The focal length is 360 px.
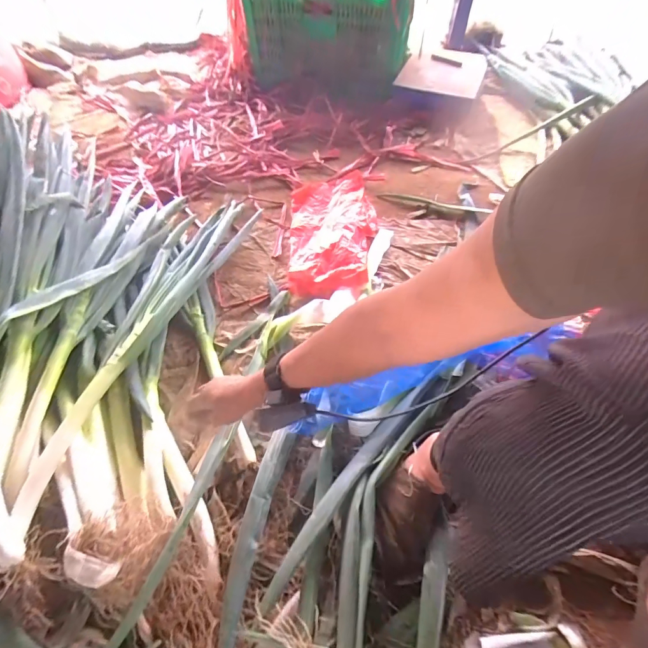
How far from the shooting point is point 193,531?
1.749 ft

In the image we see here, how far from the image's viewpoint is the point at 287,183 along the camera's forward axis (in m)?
1.068

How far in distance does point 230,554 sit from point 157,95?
1.468 meters

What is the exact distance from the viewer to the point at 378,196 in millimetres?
1017

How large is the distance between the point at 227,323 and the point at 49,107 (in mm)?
1297

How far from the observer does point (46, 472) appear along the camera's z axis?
0.529m

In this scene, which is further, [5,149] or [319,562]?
[5,149]

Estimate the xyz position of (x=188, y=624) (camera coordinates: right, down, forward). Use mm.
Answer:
(-172, 380, 459)

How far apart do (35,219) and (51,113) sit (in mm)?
1052

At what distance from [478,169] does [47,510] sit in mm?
1303

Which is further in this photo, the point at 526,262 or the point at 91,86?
the point at 91,86

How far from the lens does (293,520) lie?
1.820 ft

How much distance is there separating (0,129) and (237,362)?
0.643m

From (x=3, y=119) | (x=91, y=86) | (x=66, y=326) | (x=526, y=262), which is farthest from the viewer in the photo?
(x=91, y=86)

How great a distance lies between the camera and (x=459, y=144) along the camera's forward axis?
3.938 ft

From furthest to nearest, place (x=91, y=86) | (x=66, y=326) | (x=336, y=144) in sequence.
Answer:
(x=91, y=86) → (x=336, y=144) → (x=66, y=326)

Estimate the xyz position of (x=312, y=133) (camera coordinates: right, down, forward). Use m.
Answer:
(-0.038, -0.643, 1.229)

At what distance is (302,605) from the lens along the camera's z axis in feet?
1.607

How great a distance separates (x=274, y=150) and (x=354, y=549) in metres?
1.074

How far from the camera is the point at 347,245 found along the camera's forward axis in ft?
2.856

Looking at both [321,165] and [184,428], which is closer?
[184,428]

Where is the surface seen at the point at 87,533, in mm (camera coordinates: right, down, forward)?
(-293, 260, 451)

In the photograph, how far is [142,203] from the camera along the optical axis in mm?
1013
